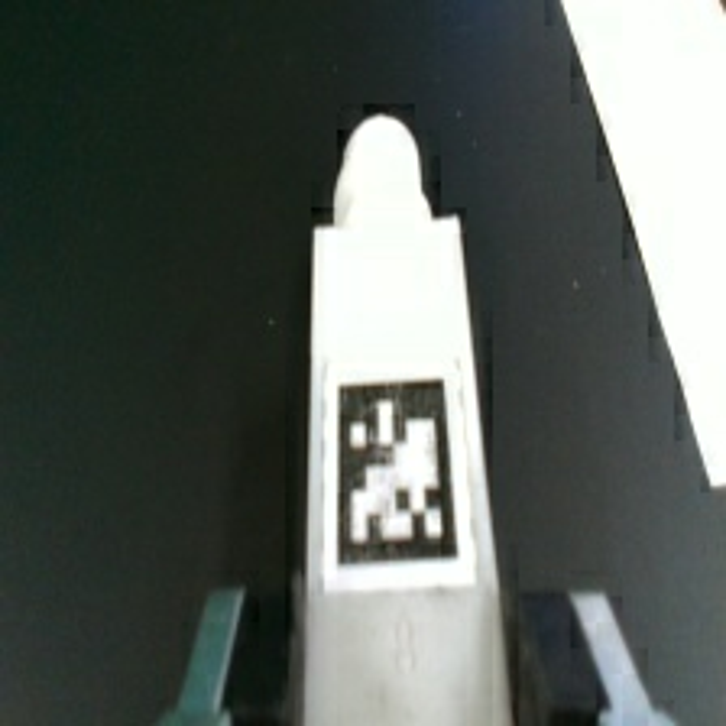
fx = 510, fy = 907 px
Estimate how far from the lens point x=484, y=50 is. 0.175 m.
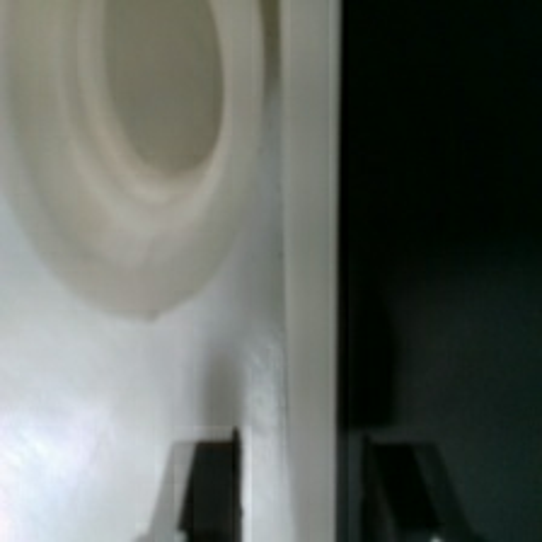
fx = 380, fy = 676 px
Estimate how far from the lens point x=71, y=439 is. 0.091 m.
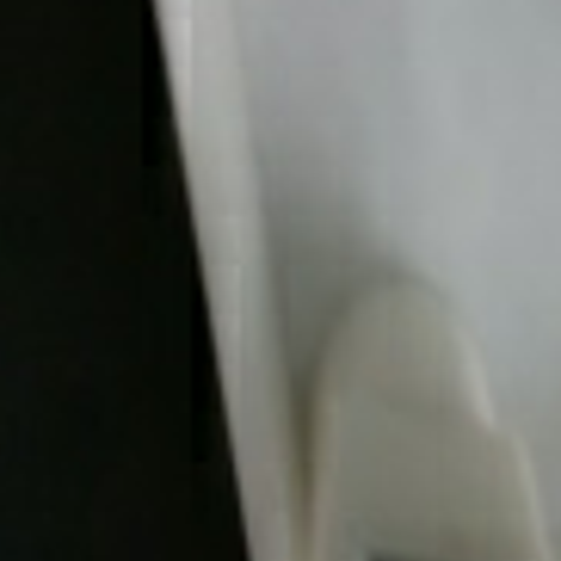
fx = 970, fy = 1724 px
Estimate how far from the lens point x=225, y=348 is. 0.155 m.
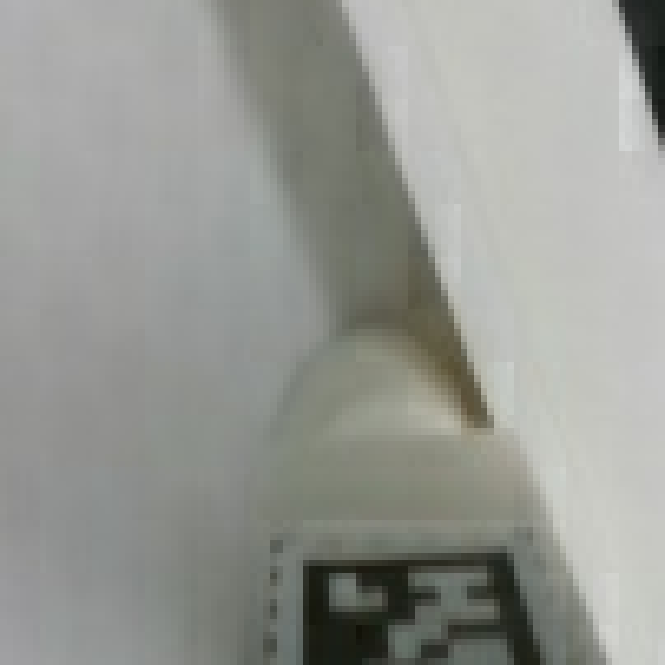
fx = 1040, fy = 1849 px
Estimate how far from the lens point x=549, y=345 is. 0.130 m.
